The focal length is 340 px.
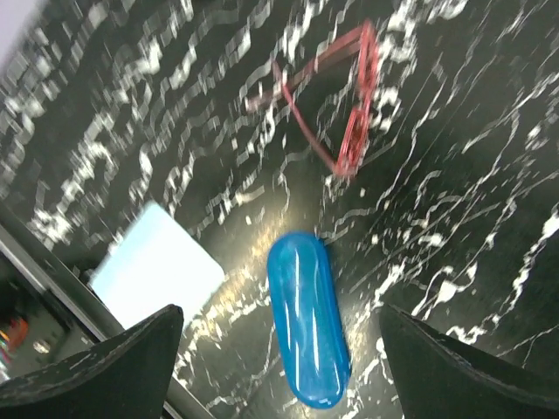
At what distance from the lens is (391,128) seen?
0.334 meters

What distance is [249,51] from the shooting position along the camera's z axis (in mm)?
375

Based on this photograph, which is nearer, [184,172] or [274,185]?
[274,185]

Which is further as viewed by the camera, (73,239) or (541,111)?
(73,239)

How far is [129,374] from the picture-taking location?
0.061 meters

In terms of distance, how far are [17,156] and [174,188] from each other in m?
0.263

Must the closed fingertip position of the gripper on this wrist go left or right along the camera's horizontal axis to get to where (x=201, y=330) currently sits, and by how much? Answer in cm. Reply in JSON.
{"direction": "left", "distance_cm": 2.5}

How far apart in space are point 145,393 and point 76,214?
0.456m

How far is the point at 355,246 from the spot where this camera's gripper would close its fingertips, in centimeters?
21.2

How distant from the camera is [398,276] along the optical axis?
13.21 inches

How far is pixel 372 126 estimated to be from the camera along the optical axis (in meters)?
0.339

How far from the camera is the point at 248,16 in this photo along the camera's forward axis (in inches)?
14.73

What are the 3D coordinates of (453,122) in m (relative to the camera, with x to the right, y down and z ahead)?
(0.160, -0.085, 0.318)

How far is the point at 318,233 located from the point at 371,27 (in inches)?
8.39

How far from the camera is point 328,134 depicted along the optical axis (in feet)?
1.155

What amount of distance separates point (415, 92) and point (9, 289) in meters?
0.542

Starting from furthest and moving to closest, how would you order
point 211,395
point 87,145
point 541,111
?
point 87,145 > point 211,395 > point 541,111

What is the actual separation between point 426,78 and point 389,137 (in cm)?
6.5

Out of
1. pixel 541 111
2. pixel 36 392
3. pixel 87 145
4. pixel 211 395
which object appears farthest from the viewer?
pixel 87 145

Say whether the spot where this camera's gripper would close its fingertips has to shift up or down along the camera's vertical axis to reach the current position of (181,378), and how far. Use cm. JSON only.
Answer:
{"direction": "down", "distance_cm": 2.5}

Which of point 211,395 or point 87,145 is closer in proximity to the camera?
point 211,395

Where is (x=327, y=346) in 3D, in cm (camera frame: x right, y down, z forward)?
(4.1, 12.1, 31.0)

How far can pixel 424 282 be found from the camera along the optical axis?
0.329m

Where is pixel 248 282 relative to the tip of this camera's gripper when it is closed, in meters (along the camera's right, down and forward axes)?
(-0.037, 0.058, 0.232)

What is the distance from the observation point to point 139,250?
0.422m

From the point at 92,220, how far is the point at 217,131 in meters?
0.210

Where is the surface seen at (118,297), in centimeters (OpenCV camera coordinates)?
(-20.9, 10.7, 43.1)
